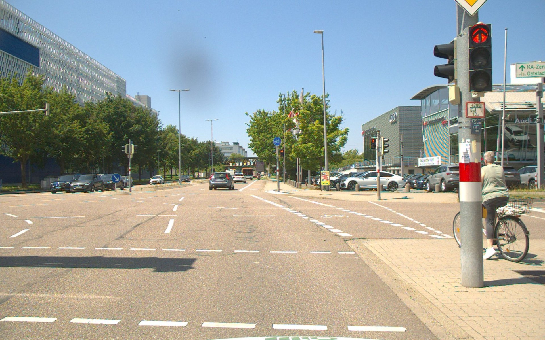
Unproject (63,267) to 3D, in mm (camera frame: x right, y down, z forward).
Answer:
(-3213, 1436, 6890)

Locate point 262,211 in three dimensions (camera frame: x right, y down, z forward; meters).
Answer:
(-0.53, 1.50, 16.15)

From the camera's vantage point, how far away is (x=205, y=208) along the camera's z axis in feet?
57.5

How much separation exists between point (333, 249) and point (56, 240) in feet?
19.0

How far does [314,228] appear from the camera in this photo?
38.1ft

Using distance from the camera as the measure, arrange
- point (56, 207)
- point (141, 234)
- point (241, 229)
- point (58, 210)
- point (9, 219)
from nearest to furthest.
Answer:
point (141, 234), point (241, 229), point (9, 219), point (58, 210), point (56, 207)

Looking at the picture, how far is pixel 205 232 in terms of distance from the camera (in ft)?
35.4

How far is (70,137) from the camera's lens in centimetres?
5746

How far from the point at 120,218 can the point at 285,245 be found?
7.05 m

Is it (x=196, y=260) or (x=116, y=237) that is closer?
(x=196, y=260)

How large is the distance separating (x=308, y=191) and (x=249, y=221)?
1740 centimetres

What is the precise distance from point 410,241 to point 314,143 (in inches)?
1033

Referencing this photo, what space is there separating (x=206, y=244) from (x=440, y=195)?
59.1 ft

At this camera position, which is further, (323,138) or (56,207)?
(323,138)

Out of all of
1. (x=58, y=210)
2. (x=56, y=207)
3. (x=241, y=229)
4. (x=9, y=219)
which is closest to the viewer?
(x=241, y=229)

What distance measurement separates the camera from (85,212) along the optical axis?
16.0 meters

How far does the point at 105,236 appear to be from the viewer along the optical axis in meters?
10.1

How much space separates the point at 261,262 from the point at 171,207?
38.0 feet

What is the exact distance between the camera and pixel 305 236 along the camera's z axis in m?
10.4

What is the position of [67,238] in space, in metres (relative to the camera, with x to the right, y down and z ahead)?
(-4.53, 1.47, 9.92)

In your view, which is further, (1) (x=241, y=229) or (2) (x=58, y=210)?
(2) (x=58, y=210)

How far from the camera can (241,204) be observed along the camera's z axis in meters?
19.6

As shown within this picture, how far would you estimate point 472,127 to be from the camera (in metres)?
48.7
